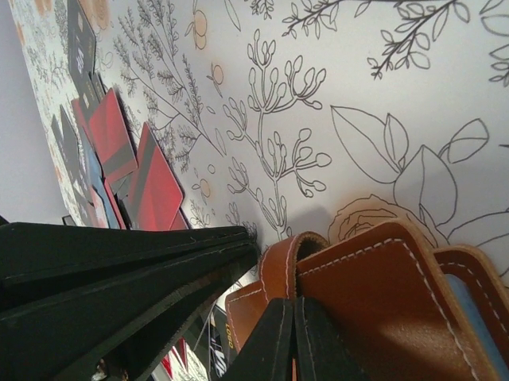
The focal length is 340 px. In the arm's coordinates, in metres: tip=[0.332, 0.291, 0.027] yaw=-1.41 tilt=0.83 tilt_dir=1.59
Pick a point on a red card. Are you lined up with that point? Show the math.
Red card: pixel (108, 134)
Spot straight below the gripper: (341, 288)
Offset right in the picture ≈ -0.215 m
Offset up in the picture ≈ 0.025 m
Picture right, in the arm's axes = (cos(yaw), sin(yaw)) = (cos(-1.41), sin(-1.41)) = (0.160, -0.987)
Picture up, in the arm's axes = (-sin(yaw), cos(yaw)) = (0.987, 0.160)
Move = offset right × picture right + offset up × picture up = -0.215 × (0.160, -0.987) + 0.025 × (0.987, 0.160) = (-0.010, 0.216) m
Target = tip + move = (0.332, 0.291) + (-0.010, 0.216) = (0.322, 0.507) m
Length of the move = √((-0.010)² + 0.216²) = 0.216 m
Lined up (within 0.02 m)? 0.216 ≥ 0.02, so no
